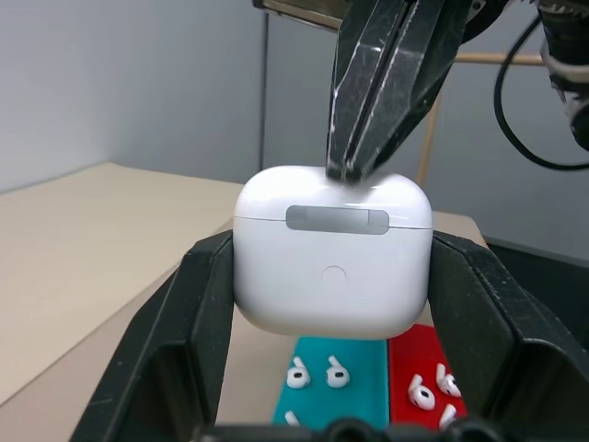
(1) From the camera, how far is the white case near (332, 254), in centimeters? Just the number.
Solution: 8.8
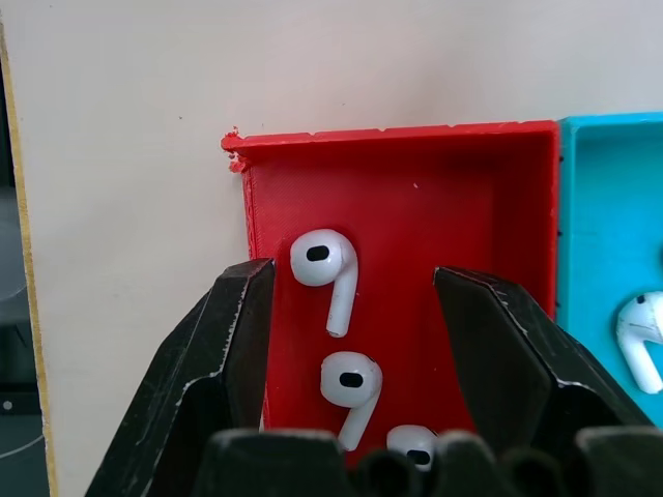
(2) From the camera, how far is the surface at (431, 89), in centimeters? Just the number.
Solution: 10.9
